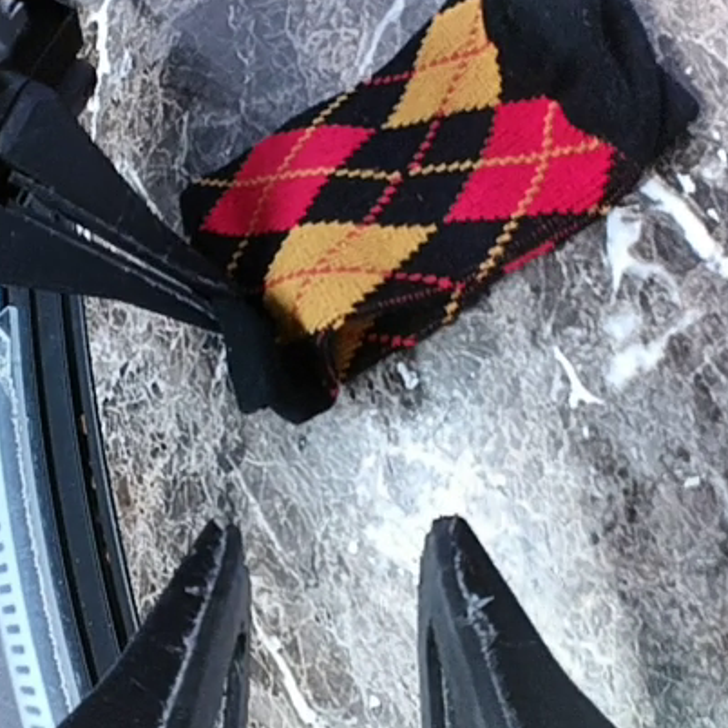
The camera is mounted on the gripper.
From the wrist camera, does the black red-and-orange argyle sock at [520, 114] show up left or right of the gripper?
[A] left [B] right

[B] right

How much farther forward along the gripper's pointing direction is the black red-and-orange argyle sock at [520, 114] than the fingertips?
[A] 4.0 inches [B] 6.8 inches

[A] 4.0 inches

